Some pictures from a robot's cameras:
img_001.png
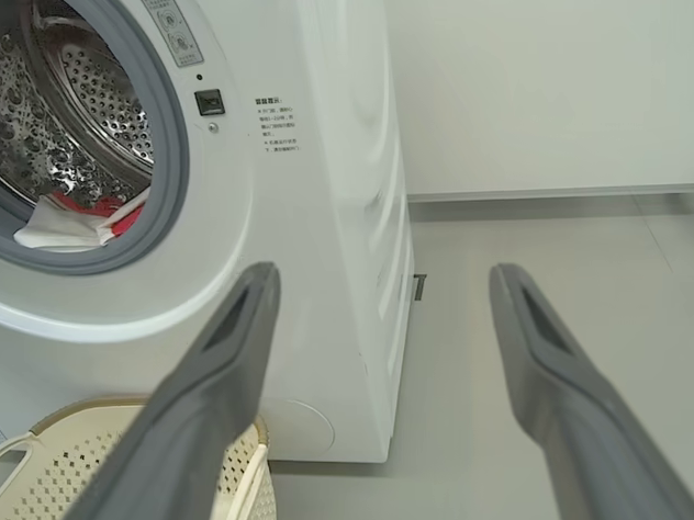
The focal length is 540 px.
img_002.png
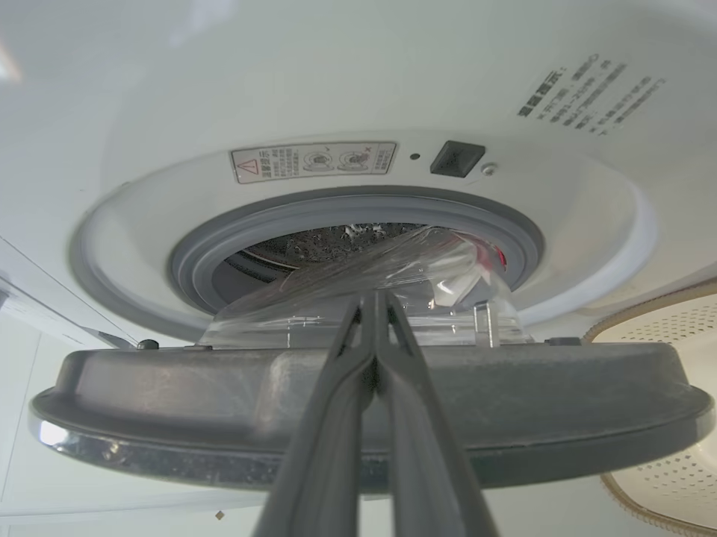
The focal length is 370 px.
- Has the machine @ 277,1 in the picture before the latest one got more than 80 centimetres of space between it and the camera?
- No.
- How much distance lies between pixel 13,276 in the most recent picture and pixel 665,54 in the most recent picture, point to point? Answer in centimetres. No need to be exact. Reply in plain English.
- The distance is about 40 centimetres.
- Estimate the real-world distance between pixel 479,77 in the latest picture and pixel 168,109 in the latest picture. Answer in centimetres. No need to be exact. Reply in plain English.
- approx 12 centimetres
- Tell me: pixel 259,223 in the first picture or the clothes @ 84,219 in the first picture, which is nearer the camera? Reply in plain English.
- pixel 259,223 in the first picture
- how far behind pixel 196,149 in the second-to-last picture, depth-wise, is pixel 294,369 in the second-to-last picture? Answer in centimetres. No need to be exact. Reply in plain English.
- It's 10 centimetres farther away.
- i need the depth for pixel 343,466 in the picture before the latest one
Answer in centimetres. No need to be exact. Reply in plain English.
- It's roughly 70 centimetres from the lens.
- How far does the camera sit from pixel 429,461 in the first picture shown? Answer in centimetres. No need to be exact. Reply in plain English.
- It's roughly 68 centimetres from the lens.
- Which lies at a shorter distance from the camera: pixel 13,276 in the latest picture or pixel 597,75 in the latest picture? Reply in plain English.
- Pixel 597,75 in the latest picture is in front.
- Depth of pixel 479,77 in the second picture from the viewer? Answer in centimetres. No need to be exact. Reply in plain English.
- About 14 centimetres.
